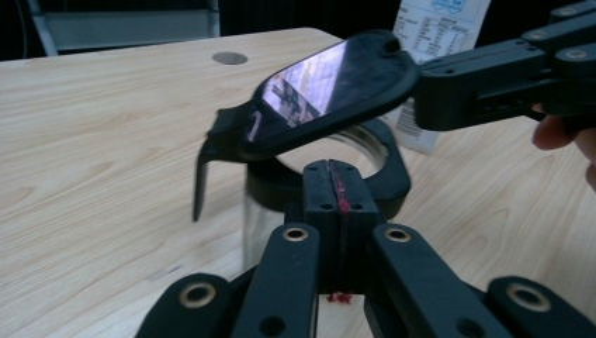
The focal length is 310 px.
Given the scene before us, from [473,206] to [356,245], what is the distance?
0.712 feet

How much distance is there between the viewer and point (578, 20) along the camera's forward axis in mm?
112

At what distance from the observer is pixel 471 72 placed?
0.101 meters

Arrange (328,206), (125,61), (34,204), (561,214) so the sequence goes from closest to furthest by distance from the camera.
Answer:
(328,206) < (34,204) < (561,214) < (125,61)

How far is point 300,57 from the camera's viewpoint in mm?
474

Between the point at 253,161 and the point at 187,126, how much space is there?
18.6cm

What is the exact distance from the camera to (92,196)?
0.682 feet

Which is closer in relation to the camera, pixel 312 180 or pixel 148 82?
pixel 312 180

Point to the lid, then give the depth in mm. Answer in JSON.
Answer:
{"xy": [326, 93], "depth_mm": 115}

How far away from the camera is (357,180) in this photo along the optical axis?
9.5cm

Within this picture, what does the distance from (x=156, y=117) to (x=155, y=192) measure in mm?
105

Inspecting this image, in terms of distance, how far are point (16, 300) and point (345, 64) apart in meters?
0.194

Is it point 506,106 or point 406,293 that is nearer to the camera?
point 406,293

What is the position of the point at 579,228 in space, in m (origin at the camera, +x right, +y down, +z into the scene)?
(0.232, 0.049, 0.249)

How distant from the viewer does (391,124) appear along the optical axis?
307 millimetres

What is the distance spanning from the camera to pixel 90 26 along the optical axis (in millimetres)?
1304

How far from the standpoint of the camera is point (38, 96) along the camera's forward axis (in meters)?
0.293

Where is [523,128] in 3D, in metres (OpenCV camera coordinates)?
(0.285, -0.051, 0.383)
